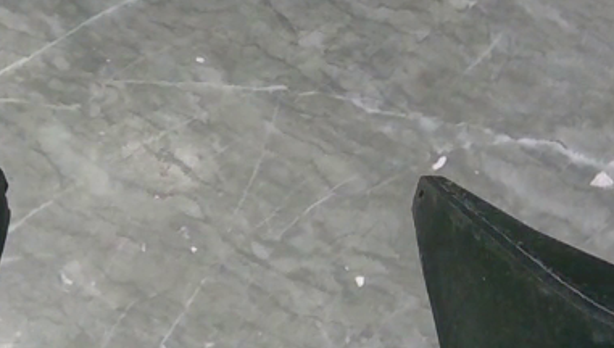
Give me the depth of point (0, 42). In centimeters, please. 35.5 centimeters.
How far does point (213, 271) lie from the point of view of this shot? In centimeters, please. 33.5 centimeters.
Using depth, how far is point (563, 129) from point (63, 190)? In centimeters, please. 24.5 centimeters.
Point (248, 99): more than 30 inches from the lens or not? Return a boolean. False
